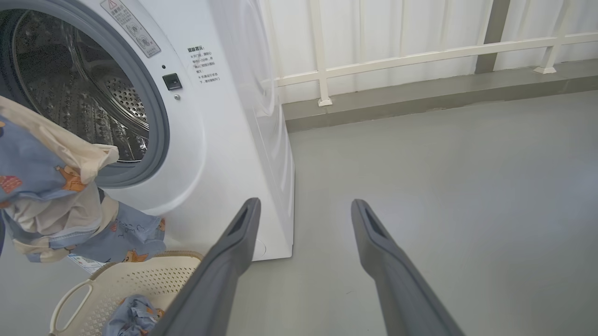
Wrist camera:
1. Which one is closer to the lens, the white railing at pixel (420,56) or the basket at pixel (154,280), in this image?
basket
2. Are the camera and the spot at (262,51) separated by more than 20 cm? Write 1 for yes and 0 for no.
1
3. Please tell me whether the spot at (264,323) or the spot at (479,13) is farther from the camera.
spot at (479,13)
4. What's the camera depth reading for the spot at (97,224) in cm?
30.9
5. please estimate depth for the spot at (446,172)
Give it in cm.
74.2
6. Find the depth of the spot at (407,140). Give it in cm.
92.9
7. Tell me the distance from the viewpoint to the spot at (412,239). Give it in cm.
57.6
